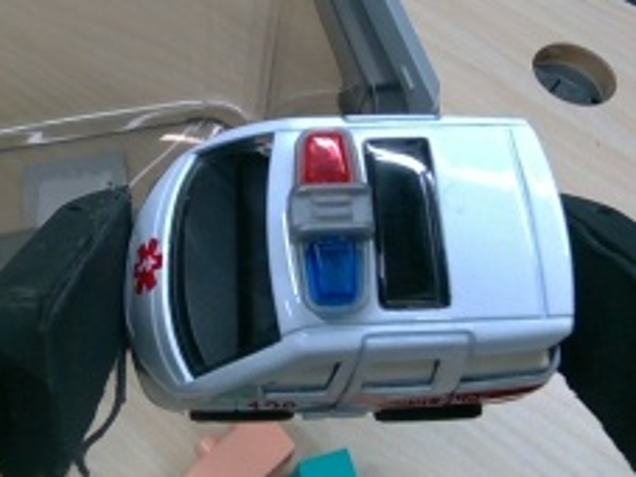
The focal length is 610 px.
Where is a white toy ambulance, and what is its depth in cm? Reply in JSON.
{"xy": [348, 284], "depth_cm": 7.1}
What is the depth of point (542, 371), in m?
0.079
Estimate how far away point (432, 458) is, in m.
0.246
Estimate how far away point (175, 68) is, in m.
0.323
